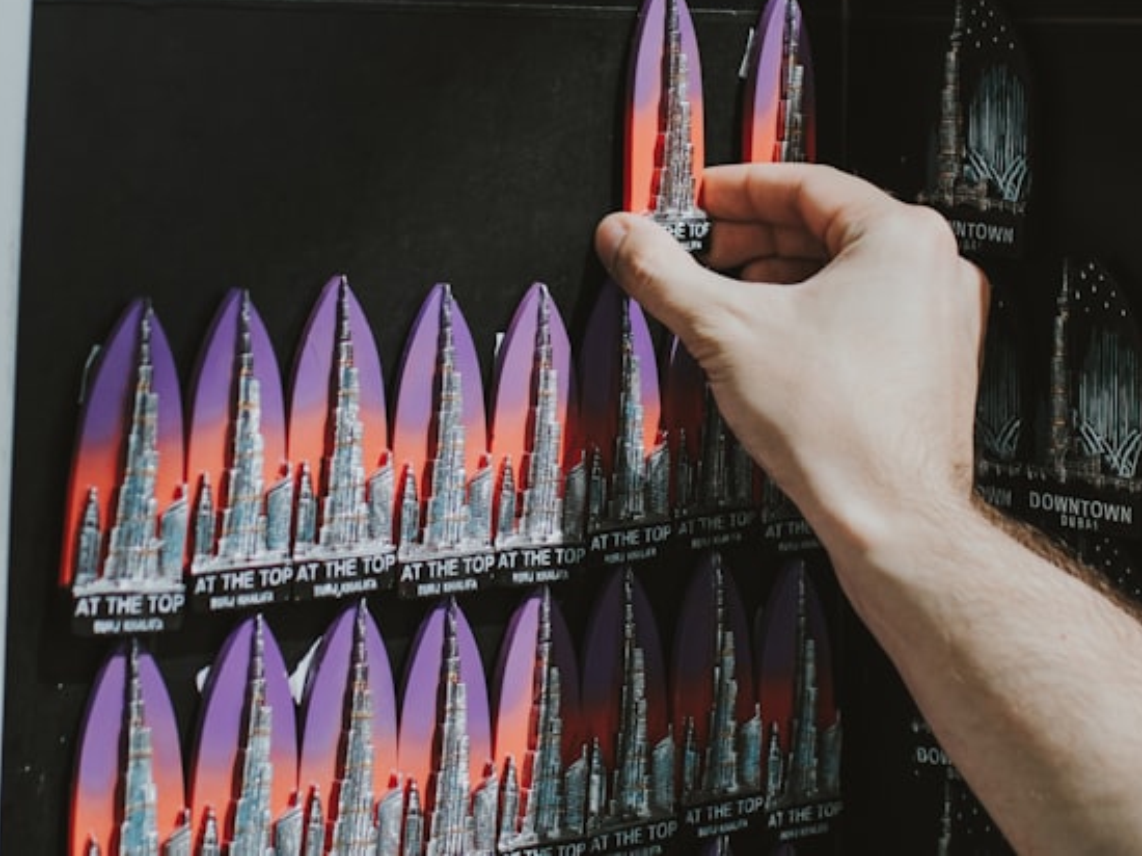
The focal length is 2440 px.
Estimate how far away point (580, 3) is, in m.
0.71
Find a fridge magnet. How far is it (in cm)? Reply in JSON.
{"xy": [129, 489], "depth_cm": 65.1}
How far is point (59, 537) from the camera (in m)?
0.65
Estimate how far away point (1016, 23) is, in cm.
73.5
